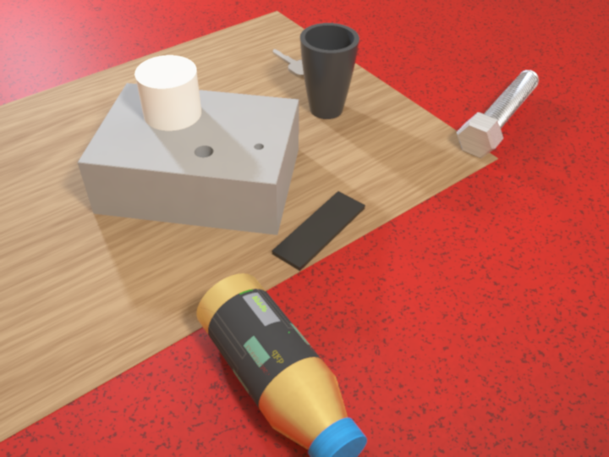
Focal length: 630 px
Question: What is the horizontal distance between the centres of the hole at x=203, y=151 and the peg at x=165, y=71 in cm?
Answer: 6 cm.

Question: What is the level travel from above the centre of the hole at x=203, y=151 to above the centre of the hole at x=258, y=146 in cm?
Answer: 4 cm.

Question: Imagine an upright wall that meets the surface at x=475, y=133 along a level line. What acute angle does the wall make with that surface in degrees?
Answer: 1 degree.

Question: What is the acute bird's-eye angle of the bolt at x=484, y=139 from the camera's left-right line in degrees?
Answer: 54 degrees.

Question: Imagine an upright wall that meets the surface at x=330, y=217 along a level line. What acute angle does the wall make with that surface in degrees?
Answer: 90 degrees.

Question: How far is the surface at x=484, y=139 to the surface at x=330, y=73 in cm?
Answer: 14 cm.

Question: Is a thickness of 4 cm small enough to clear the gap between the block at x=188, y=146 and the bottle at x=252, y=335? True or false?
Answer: True.

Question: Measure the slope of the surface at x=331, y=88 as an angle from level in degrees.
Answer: 82 degrees.

